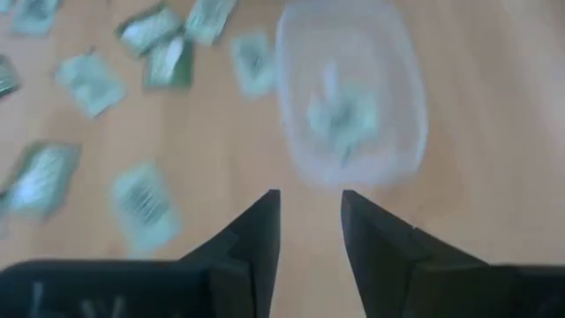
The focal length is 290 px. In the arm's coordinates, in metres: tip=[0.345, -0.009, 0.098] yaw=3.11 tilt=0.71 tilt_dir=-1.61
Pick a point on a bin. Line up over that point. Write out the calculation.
Bin: at (350, 93)
Spot straight below the gripper: (297, 233)
Error right in the image ~ 0.046 m
Error up in the image ~ 0.115 m
Image right, in the arm's axes = (cos(yaw), sin(yaw)) = (cos(3.11), sin(3.11)) = (-1.000, 0.032)
Image up, in the arm's axes = (-sin(yaw), cos(yaw)) = (-0.032, -1.000)
Move = error right * image right + error up * image up = 0.046 * (-1.000, 0.032) + 0.115 * (-0.032, -1.000) = (-0.050, -0.114) m
Target = tip + move = (0.345, -0.009) + (-0.050, -0.114) = (0.295, -0.123) m
Distance to move = sqrt((-0.050)**2 + (-0.114)**2) = 0.124 m
Already lined up (within 0.02 m)? 0.124 >= 0.02, so no
